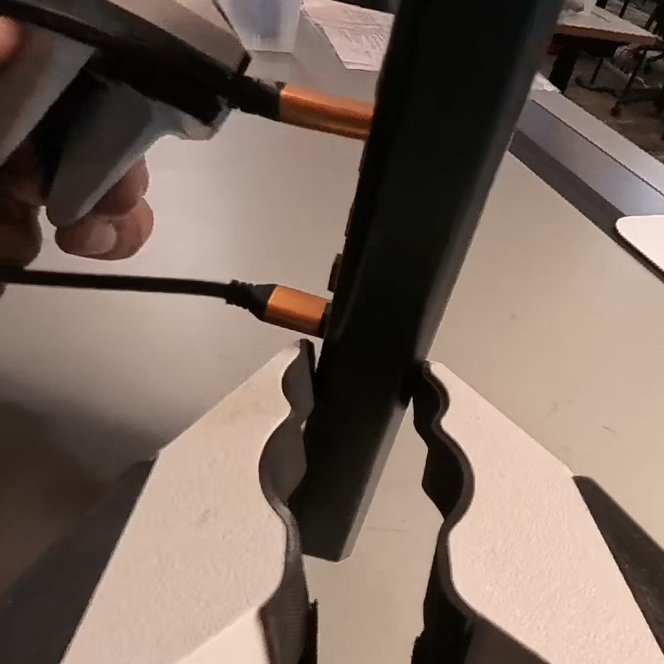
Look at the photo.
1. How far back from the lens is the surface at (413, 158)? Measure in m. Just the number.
0.102
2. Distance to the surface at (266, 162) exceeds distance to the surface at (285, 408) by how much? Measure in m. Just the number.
0.331
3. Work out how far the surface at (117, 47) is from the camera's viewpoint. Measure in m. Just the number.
0.136
